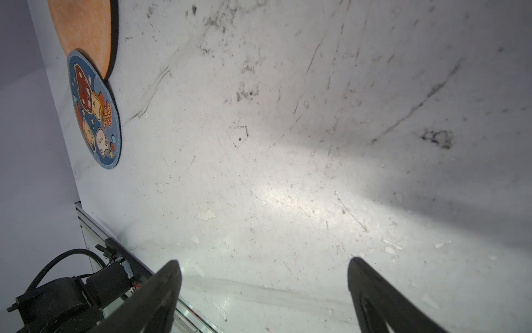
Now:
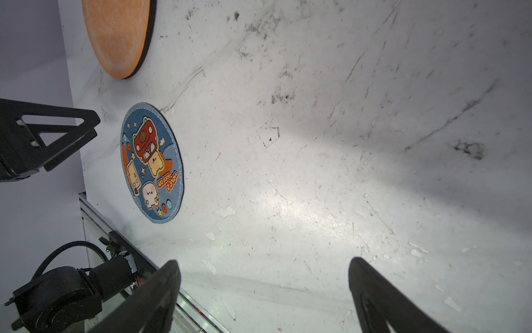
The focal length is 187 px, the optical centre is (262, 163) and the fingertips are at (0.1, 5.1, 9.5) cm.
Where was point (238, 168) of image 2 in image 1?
[212, 171]
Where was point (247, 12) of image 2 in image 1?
[204, 4]
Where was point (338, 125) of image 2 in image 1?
[303, 119]
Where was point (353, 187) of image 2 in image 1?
[323, 184]
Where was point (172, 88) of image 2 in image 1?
[143, 91]
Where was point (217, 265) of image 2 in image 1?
[205, 268]
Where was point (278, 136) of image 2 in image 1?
[247, 135]
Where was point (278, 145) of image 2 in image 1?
[248, 145]
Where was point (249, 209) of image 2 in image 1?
[228, 211]
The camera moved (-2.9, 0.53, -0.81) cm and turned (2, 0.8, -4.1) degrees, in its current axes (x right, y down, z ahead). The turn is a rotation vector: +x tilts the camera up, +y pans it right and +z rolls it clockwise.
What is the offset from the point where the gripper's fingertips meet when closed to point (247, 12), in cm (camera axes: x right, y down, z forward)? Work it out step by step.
Match in image 1: (204, 4)
Lens distortion: small
Corrected for the turn = (204, 4) rotated by (-2, -0.8, 4.1) degrees = (214, 11)
Shift in x = 214 - 247 = -33 px
Pixels from centre = 214 - 262 = -48 px
Depth = (focal length × move right - pixels from centre × move ahead) / shift = (187 × (-2.9) - (-48) × (-0.81)) / (-33) = (-542.3 - 38.88) / (-33) = -581.18 / (-33) = 17.6 cm
Right of the camera ≈ -1.4 cm
Down from the camera ≈ -13.3 cm
From the fingertips = (right, down, depth) - fingertips = (-1.4, -13.3, 17.6) - (0.1, 5.1, 9.5) = (-1.5, -18.4, 8.1) cm
If I closed now, would that point be between the fingertips? no
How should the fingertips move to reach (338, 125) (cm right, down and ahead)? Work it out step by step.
Match in image 1: (303, 119)
Lens distortion: small
Corrected for the turn = (303, 119) rotated by (-2, -0.8, 4.1) degrees = (303, 129)
Shift in x = 303 - 338 = -35 px
Pixels from centre = 303 - 262 = 41 px
Depth = (focal length × move right - pixels from centre × move ahead) / shift = (187 × (-2.9) - 41 × (-0.81)) / (-35) = (-542.3 - (-33.21)) / (-35) = -509.09 / (-35) = 14.5 cm
Right of the camera = (x - centre x) × depth / focal length = (338 - 262) × 14.5 / 187 = 5.9 cm
Down from the camera = (y - centre y) × depth / focal length = (125 - 163) × 14.5 / 187 = -2.9 cm
From the fingertips = (right, down, depth) - fingertips = (5.9, -2.9, 14.5) - (0.1, 5.1, 9.5) = (5.8, -8.0, 5.0) cm
If I closed now, would that point be between the fingertips? no
